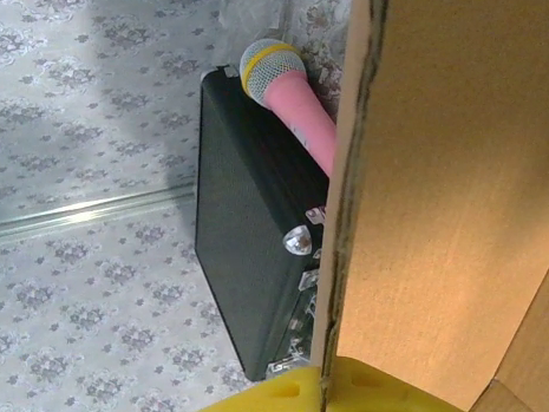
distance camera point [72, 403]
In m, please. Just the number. 0.703
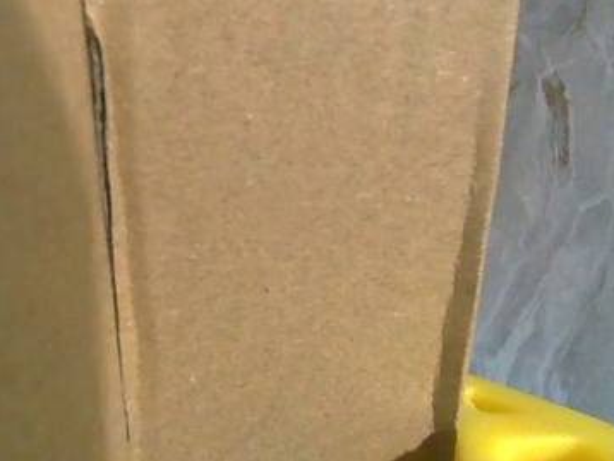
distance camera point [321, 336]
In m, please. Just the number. 0.063
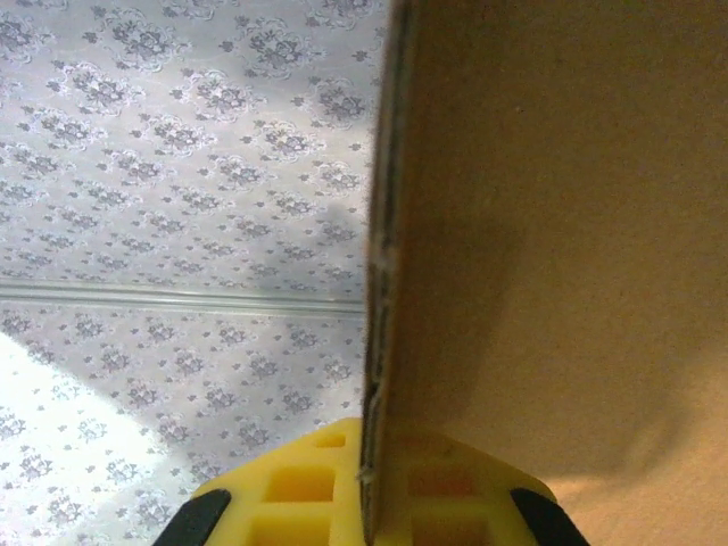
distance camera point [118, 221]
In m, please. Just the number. 0.664
